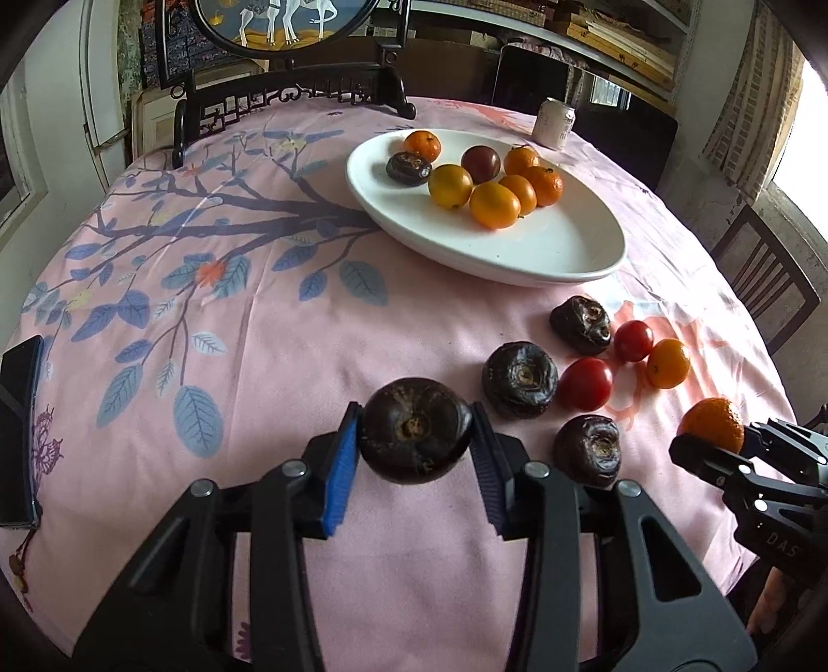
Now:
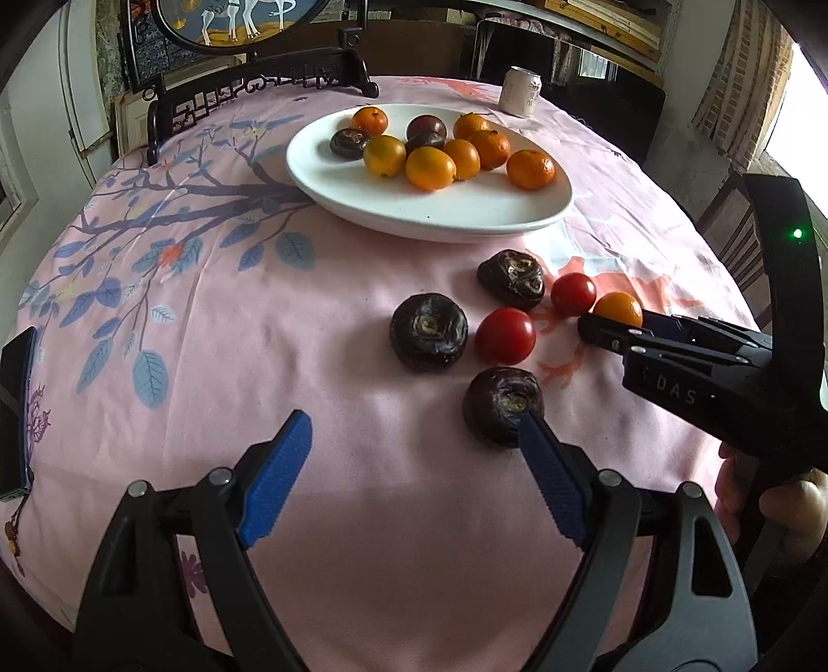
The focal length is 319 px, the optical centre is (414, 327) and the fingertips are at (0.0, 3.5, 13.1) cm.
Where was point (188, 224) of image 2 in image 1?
[228, 239]
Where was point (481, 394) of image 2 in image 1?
[574, 441]
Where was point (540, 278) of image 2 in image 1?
[608, 326]
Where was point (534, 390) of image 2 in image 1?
[615, 436]
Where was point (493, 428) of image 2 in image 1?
[586, 473]
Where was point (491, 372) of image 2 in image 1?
[581, 420]
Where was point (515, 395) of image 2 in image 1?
[601, 441]
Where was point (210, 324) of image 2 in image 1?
[271, 362]
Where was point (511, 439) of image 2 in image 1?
[601, 482]
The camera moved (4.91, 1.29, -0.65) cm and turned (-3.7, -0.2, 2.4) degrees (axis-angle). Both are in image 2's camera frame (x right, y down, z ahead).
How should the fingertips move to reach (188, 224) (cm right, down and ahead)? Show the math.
In image 1: (228, 239)
Lens distortion: too large to triangulate
Depth: about 21.6 cm
Right of the camera: about -19.7 cm
Down from the camera: about -9.0 cm
Offset = (right, down, depth) - fingertips = (-19.7, -9.0, 21.6) - (0.0, 3.5, 13.1) = (-19.7, -12.5, 8.5) cm
Between the fingers? no
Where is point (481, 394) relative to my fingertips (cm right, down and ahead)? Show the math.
In image 1: (574, 441)
Lens distortion: too large to triangulate
Depth: about 14.0 cm
Right of the camera = (x - centre x) * depth / focal length = (481 - 414) * 14.0 / 319 = 2.9 cm
Down from the camera = (y - centre y) * depth / focal length = (394 - 327) * 14.0 / 319 = 2.9 cm
Offset = (right, down, depth) - fingertips = (2.9, 2.9, 14.0) - (0.0, 3.5, 13.1) = (2.9, -0.6, 0.9) cm
Between the fingers? maybe
